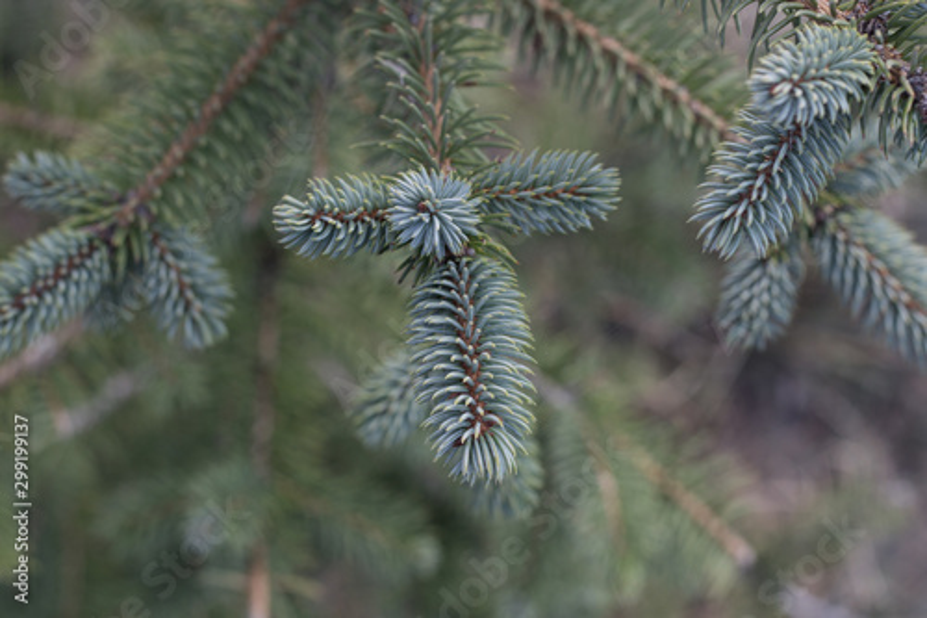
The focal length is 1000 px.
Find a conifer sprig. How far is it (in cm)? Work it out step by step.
Location: (785, 140)
Endpoints: (720, 255), (846, 28)
Size in pixels = √((846 - 720)² + (255 - 28)²) = 260 px
Physical size ≈ 7.8 cm
Depth = focal length · physical size / size in pixels = 1000 · 7.8 / 260 = 30.0 cm
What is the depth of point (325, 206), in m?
0.30
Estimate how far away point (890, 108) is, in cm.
31.1
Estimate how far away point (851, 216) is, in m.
0.37
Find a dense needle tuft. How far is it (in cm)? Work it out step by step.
Location: (473, 366)
Endpoints: (464, 260), (484, 477)
Size in pixels = √((484 - 464)² + (477 - 260)²) = 218 px
Physical size ≈ 6.6 cm
Depth = focal length · physical size / size in pixels = 1000 · 6.6 / 218 = 30.3 cm
